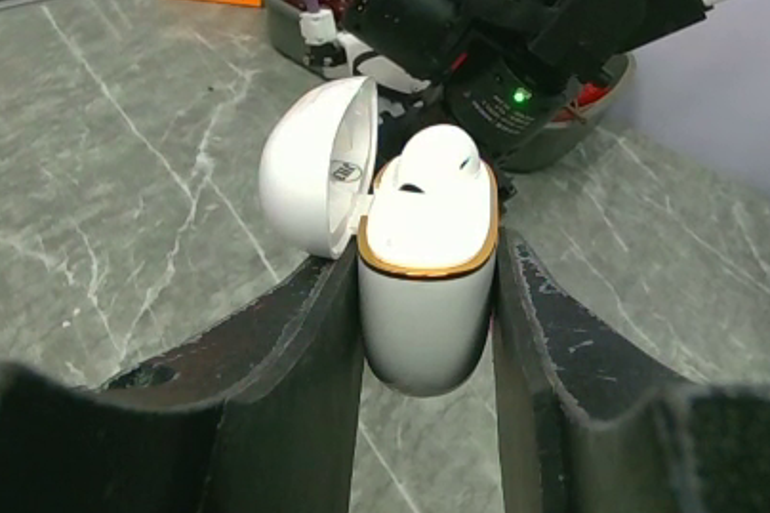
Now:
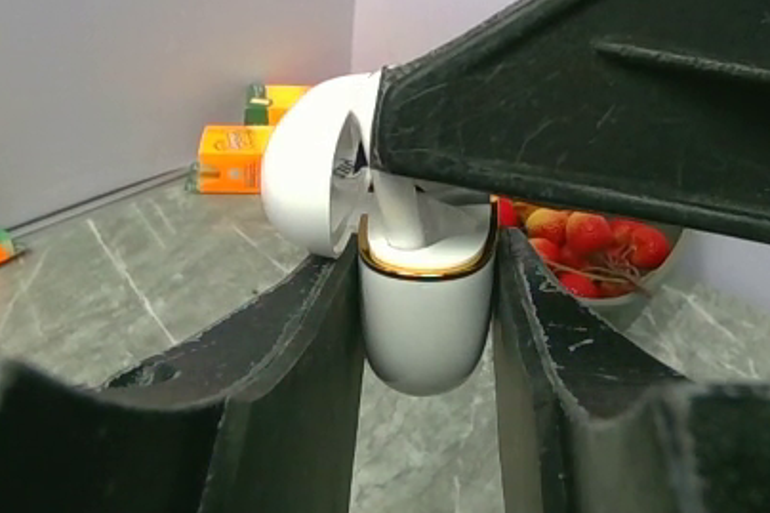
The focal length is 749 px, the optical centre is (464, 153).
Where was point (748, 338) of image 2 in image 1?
[668, 179]
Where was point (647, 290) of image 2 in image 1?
[582, 119]
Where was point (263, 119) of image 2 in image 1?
out of view
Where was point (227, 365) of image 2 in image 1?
on the gripper
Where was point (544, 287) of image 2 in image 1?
on the gripper
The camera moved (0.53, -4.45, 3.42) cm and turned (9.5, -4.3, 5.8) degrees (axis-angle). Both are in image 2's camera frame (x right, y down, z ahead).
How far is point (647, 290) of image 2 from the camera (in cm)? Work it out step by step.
Match in image 1: (582, 119)
Lens distortion: small
With the camera's turn undone = (582, 119) rotated by (-9.5, 4.3, -5.8) degrees = (643, 229)
Disparity in y = 229 - 290 = -61 px
Pixels from centre = 229 - 153 = 76 px
Depth = (focal length * move down - pixels from centre * move ahead) / disparity = (749 * (-4.45) - 76 * 3.42) / (-61) = (-3333.05 - 259.92) / (-61) = -3592.97 / (-61) = 58.9 cm
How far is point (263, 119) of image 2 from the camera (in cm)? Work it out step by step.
Match in image 1: out of view, so can't triangulate
Depth by eye: about 82.9 cm
